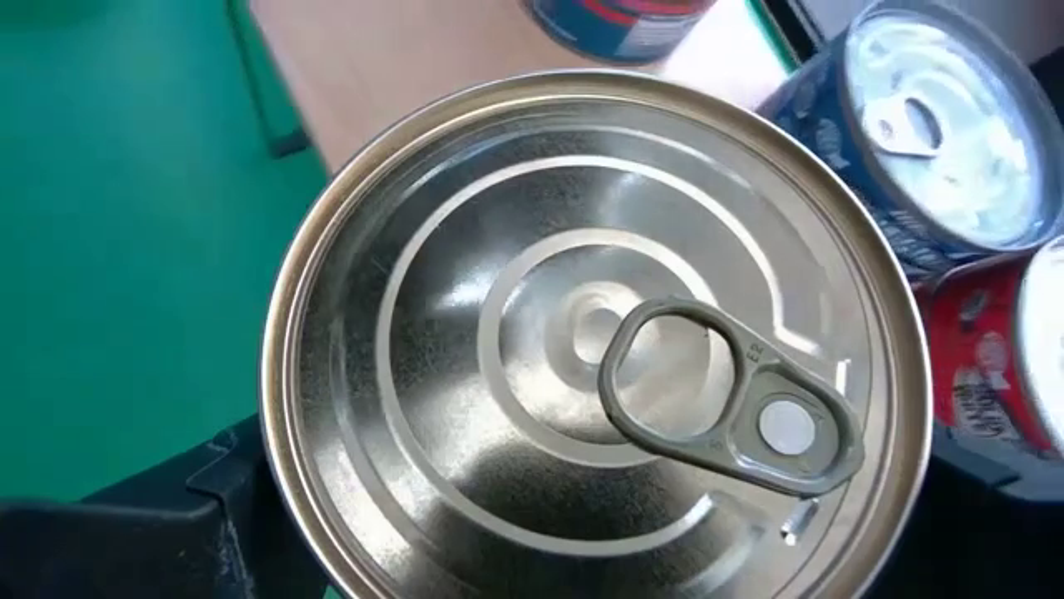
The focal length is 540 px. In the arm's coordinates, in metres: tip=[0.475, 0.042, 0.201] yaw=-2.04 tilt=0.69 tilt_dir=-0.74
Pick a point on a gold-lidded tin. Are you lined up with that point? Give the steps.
Gold-lidded tin: pixel (600, 348)
Going straight down, the gripper lands at: (583, 392)
Offset right in the picture ≈ -0.006 m (measured parallel to the ground, though from here the point appears right of the landing spot)
Offset up in the picture ≈ 0.003 m
Picture right, in the arm's axes = (cos(yaw), sin(yaw)) = (cos(-2.04), sin(-2.04)) = (-0.452, -0.892)
Picture up, in the arm's axes = (-sin(yaw), cos(yaw)) = (0.892, -0.452)
Move = offset right × picture right + offset up × picture up = -0.006 × (-0.452, -0.892) + 0.003 × (0.892, -0.452) = (0.005, 0.004) m
Goal = tip + move = (0.475, 0.042) + (0.005, 0.004) = (0.480, 0.046) m
Distance to move = √(0.005² + 0.004²) = 0.006 m
Lined up (within 0.02 m)? 0.006 < 0.02, so yes
